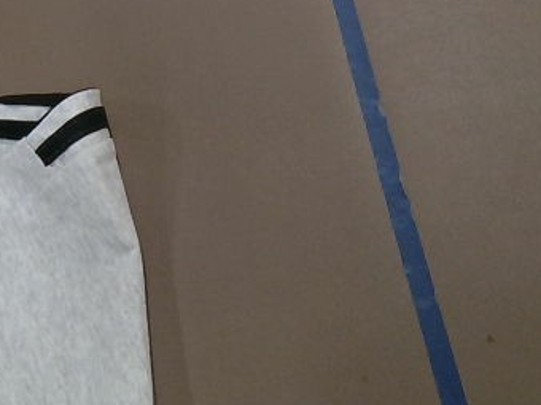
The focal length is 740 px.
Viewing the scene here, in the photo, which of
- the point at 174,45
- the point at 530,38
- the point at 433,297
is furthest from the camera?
the point at 174,45

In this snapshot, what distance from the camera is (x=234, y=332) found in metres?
0.348

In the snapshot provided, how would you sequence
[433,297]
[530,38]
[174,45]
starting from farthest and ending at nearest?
[174,45]
[530,38]
[433,297]

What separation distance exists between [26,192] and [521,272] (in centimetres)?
24.8

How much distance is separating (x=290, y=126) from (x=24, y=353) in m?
0.178

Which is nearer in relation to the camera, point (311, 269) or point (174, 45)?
point (311, 269)

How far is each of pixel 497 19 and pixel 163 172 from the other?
0.178 meters

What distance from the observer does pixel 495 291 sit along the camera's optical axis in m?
0.329

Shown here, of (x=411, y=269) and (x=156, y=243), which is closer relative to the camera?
(x=411, y=269)

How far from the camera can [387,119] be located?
14.34 inches

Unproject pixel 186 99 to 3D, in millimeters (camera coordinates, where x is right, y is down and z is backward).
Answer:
(-45, -55, -393)

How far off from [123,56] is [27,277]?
0.135 meters

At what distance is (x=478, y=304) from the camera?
1.080 feet

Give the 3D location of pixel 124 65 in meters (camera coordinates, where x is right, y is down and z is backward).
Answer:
(-0.081, -0.077, -0.408)

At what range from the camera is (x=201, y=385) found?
34.3 centimetres

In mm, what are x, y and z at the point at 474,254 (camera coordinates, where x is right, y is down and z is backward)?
(89, 23, -336)

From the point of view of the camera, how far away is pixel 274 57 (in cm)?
38.9

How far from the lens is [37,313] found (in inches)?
14.50

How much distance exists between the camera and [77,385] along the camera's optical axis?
1.147ft

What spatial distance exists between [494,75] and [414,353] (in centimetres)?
13.5

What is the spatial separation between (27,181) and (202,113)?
0.101 metres

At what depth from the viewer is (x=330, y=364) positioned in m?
0.334

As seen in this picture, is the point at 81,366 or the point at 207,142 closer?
the point at 81,366
